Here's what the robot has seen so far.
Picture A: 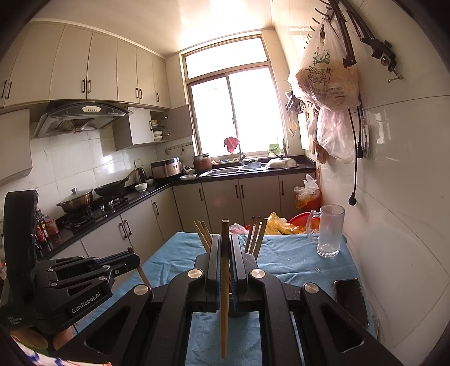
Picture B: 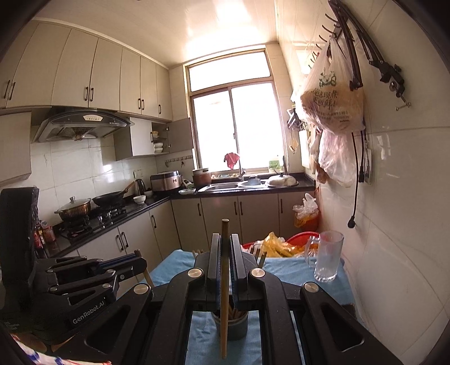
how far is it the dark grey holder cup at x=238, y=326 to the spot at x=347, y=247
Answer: Straight line: 0.66 m.
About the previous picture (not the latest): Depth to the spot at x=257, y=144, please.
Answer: The camera is 2.08 m from the spot at x=257, y=144.
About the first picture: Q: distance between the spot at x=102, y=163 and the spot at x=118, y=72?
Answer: Approximately 0.97 m.
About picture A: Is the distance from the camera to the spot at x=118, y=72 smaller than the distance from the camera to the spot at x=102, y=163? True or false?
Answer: True
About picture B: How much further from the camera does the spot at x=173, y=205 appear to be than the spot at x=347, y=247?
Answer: Depth difference is 1.19 m.
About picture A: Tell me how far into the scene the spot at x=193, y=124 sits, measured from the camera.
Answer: About 2.17 m from the camera.
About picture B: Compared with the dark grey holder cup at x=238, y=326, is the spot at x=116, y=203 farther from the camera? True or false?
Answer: True
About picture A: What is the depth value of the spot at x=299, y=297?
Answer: About 0.07 m.
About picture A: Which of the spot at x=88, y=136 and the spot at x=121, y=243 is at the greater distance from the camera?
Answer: That would be the spot at x=88, y=136.
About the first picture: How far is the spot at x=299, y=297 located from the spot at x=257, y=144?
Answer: Roughly 2.16 m.
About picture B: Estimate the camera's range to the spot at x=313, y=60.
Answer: That's 0.64 m.
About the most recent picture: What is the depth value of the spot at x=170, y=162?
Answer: The depth is 2.33 m.
